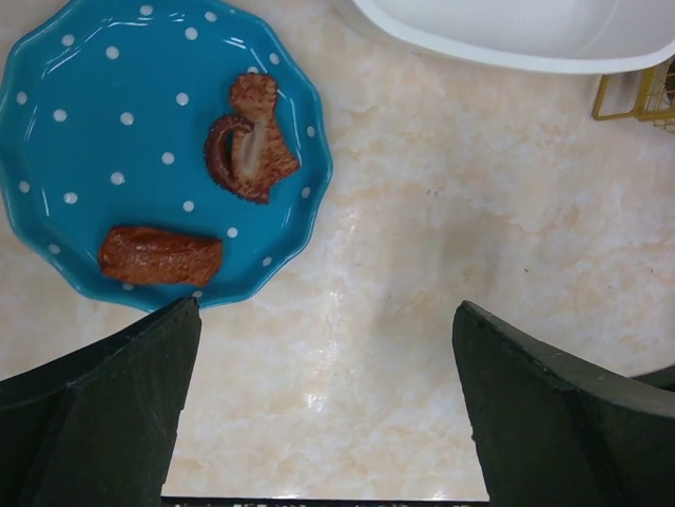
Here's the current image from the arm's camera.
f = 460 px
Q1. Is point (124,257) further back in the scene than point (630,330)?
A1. No.

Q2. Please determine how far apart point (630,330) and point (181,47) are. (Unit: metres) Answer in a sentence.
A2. I'd say 0.469 metres.

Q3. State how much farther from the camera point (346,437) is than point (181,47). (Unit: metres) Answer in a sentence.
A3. Point (346,437) is farther by 0.096 metres.

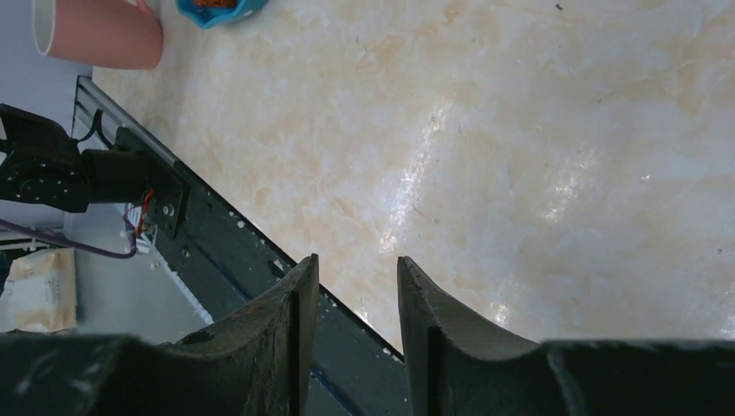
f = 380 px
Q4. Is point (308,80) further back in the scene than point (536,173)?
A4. Yes.

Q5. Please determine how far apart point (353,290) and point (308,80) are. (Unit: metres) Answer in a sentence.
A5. I'd say 0.166 metres.

